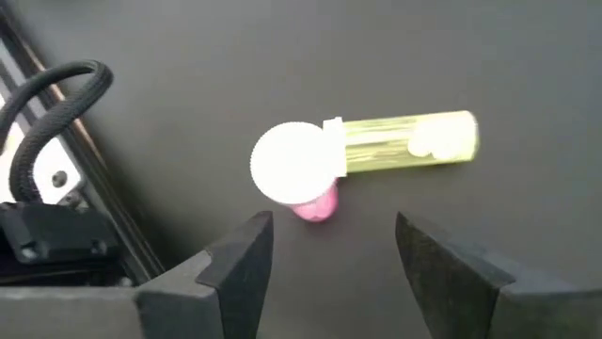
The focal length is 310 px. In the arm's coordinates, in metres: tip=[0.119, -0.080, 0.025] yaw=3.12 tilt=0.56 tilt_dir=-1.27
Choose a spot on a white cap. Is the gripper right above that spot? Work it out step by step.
White cap: pixel (296, 169)
Where the gripper would land: (340, 226)
Error right in the picture ≈ -0.007 m
Error up in the picture ≈ 0.016 m
Picture right, in the arm's axes = (cos(yaw), sin(yaw)) = (cos(3.12), sin(3.12)) = (-1.000, 0.022)
Picture up, in the arm's axes = (-sin(yaw), cos(yaw)) = (-0.022, -1.000)
Move = error right × picture right + error up × picture up = -0.007 × (-1.000, 0.022) + 0.016 × (-0.022, -1.000) = (0.007, -0.016) m
Target = tip + move = (0.119, -0.080) + (0.007, -0.016) = (0.126, -0.096) m
Distance to move = √(0.007² + (-0.016)²) = 0.017 m
Lined up (within 0.02 m)? 0.017 < 0.02, so yes
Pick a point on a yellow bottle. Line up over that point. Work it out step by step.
Yellow bottle: pixel (405, 144)
Where the gripper would land: (340, 226)
Error right in the picture ≈ 0.031 m
Error up in the picture ≈ 0.036 m
Picture right, in the arm's axes = (cos(yaw), sin(yaw)) = (cos(3.12), sin(3.12)) = (-1.000, 0.022)
Picture up, in the arm's axes = (-sin(yaw), cos(yaw)) = (-0.022, -1.000)
Move = error right × picture right + error up × picture up = 0.031 × (-1.000, 0.022) + 0.036 × (-0.022, -1.000) = (-0.032, -0.035) m
Target = tip + move = (0.119, -0.080) + (-0.032, -0.035) = (0.087, -0.115) m
Distance to move = √((-0.032)² + (-0.035)²) = 0.047 m
Already lined up (within 0.02 m)? 0.047 ≥ 0.02, so no
